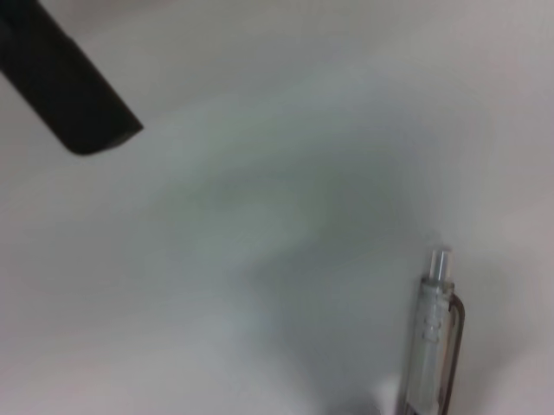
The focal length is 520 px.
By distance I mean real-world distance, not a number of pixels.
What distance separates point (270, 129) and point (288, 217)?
32 millimetres

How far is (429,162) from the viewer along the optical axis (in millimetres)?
183

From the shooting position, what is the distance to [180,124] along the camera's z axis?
18.4cm

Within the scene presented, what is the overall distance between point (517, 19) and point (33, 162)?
175 millimetres

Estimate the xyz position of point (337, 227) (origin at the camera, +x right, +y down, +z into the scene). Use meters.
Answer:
(0.019, 0.007, 0.186)

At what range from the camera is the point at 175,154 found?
18.5cm

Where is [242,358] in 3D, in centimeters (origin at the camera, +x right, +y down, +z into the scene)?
(-1.4, 5.4, 18.9)

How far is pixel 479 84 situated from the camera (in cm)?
18.2

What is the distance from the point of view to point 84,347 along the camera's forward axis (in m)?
0.190

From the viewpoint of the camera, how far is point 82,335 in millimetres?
190

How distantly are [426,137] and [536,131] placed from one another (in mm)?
38

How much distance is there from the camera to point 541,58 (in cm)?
18.2

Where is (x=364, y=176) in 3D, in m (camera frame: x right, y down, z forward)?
(0.029, -0.011, 0.184)

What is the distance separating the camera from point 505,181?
7.25 inches

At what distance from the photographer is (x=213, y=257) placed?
18.7 cm

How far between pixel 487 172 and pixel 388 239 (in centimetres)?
4.1

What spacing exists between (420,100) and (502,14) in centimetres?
4.0

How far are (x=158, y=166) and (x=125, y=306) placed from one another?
0.052 m
